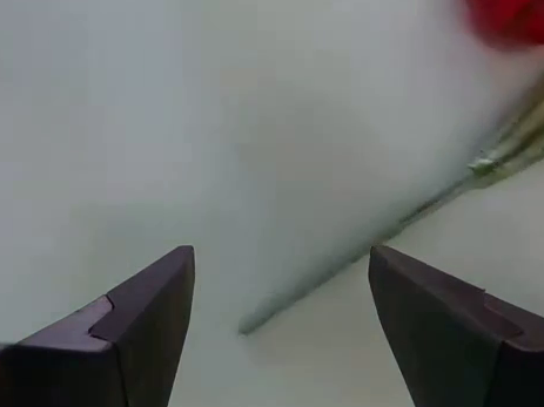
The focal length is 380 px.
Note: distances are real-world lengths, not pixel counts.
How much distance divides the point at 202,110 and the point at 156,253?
70mm

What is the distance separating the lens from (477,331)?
0.219 ft

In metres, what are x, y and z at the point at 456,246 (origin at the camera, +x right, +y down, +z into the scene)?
(0.089, 0.021, 0.188)

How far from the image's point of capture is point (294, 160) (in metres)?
0.182

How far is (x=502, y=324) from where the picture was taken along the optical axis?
0.216 feet

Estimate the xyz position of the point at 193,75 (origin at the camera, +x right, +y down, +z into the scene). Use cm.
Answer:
(-3.8, -6.1, 17.9)

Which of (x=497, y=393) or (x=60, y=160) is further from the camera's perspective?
(x=60, y=160)

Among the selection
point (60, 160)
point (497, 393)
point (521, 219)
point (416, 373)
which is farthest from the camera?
point (521, 219)

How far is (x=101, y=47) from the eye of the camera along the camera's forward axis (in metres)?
0.175

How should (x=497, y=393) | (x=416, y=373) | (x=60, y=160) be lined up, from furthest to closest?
1. (x=60, y=160)
2. (x=416, y=373)
3. (x=497, y=393)

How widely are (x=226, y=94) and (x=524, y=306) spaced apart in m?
0.176

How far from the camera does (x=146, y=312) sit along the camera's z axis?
0.066m

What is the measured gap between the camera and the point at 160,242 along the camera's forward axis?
0.572 feet

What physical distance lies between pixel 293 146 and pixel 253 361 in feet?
0.336

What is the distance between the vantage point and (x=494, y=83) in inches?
7.64

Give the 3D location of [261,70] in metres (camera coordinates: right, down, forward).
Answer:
(-0.005, -0.064, 0.182)

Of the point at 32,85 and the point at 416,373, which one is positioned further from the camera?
the point at 32,85

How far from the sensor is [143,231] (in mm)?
174

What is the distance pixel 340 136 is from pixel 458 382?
0.130 metres

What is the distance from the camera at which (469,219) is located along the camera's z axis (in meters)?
0.189

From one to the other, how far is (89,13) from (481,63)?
193mm

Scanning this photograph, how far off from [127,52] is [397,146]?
0.137m

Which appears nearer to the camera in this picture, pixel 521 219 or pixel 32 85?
pixel 32 85
